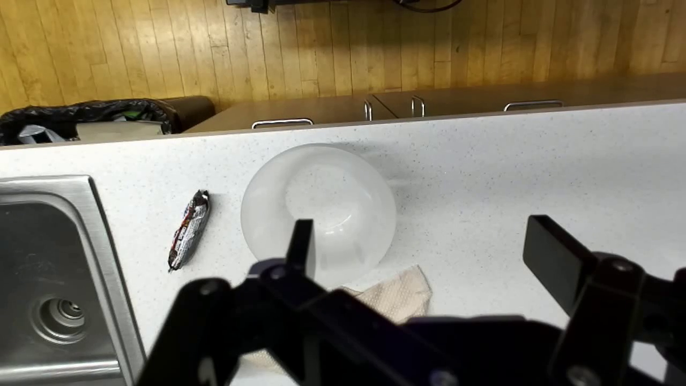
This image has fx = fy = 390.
**Question:** Of the two, the surface at (247, 53) and the surface at (451, 151), which is closest to the camera?
1) the surface at (451, 151) 2) the surface at (247, 53)
**Answer:** 1)

**Question:** Of the two, the surface at (94, 92) and the surface at (30, 301), which is closest to the camera?
1) the surface at (30, 301) 2) the surface at (94, 92)
**Answer:** 1)

**Question:** Of the two, the surface at (138, 362) and the surface at (297, 55), which is closest to the camera?
1) the surface at (138, 362) 2) the surface at (297, 55)
**Answer:** 1)

**Question:** The surface at (190, 290) closer than 0.08 metres to the lens?
1) Yes 2) No
**Answer:** 2)

